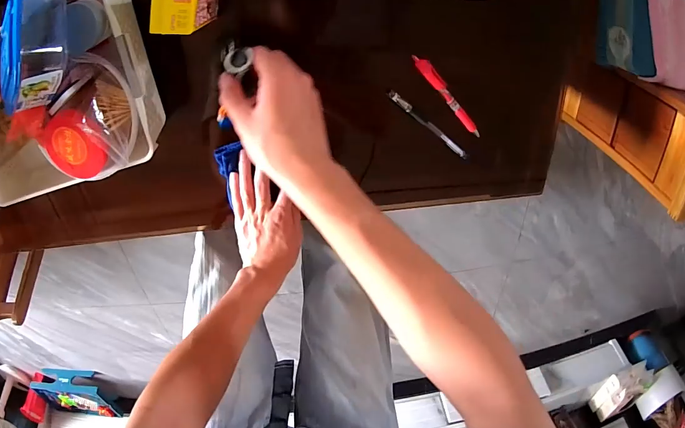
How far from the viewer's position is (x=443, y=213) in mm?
1298

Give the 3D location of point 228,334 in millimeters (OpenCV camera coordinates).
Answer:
(-126, 133, 397)

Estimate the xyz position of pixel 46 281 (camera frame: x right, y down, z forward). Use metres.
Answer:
(-1.373, 0.308, 1.372)

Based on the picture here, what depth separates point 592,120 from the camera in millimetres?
894

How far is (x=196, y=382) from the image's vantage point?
0.328 metres

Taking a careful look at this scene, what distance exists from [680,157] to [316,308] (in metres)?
0.830

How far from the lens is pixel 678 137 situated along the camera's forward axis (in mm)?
579

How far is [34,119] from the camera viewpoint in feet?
0.980

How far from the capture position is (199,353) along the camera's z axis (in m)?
0.346

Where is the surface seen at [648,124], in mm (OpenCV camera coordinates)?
(719, -213, 674)

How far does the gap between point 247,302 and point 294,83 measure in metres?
0.268

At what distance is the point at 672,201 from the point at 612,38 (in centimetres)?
40.9

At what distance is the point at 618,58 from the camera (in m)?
0.698

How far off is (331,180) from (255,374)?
0.394 m

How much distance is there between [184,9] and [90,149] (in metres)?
0.177

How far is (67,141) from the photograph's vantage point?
0.325 m

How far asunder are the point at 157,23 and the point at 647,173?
989 millimetres

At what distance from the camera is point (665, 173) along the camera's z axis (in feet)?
2.118
